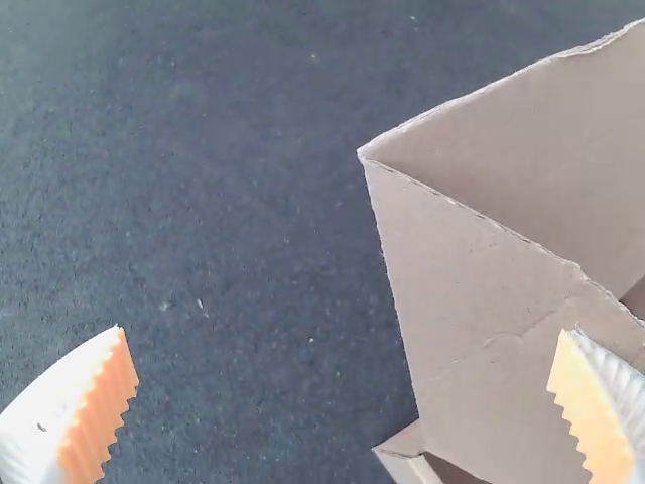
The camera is 11 in above the table.
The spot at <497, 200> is 5 in above the table.
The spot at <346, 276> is 0 in above the table.
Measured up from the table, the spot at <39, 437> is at 7 in.
